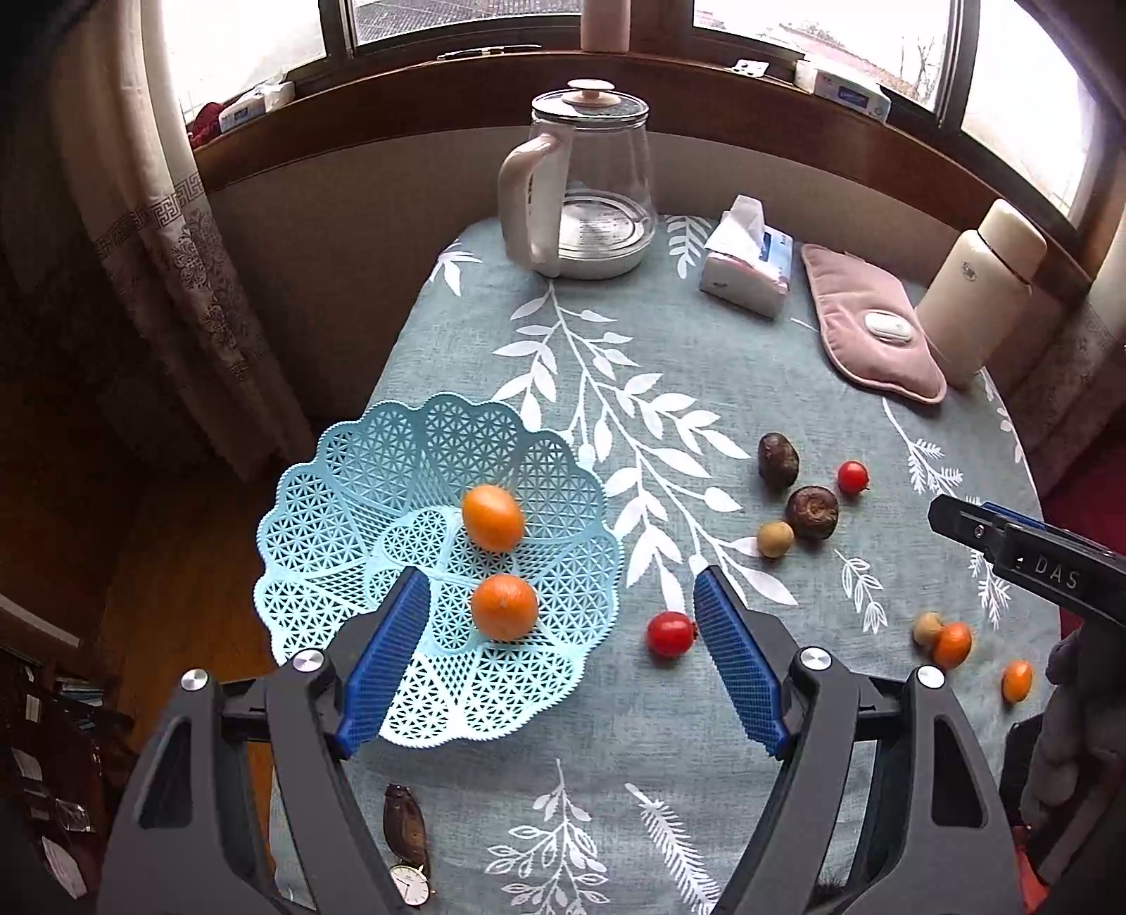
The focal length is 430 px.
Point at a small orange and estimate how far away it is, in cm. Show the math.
Pixel: (502, 604)
Edges: (471, 607), (537, 607)
Span in pixels = 537 - 471 = 66 px
Actual span ≈ 3.8 cm
Distance = focal length · actual span / span in pixels = 430 · 3.8 / 66 = 24.8 cm
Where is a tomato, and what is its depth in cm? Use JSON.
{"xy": [670, 633], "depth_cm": 23.8}
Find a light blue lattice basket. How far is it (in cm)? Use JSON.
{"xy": [373, 506], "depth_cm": 27.9}
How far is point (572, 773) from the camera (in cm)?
21.1
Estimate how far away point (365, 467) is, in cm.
27.5
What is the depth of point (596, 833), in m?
0.190
